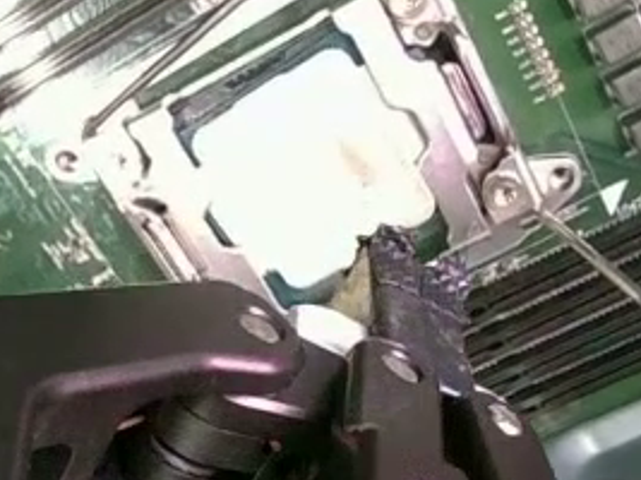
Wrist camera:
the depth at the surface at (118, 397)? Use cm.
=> 9.3 cm
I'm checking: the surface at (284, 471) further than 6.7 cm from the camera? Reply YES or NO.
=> YES
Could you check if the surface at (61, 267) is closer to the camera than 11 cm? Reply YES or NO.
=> NO
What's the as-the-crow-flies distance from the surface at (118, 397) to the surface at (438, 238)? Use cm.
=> 13.3 cm
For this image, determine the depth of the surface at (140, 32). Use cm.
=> 20.2 cm
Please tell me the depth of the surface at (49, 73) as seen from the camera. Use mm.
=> 206 mm
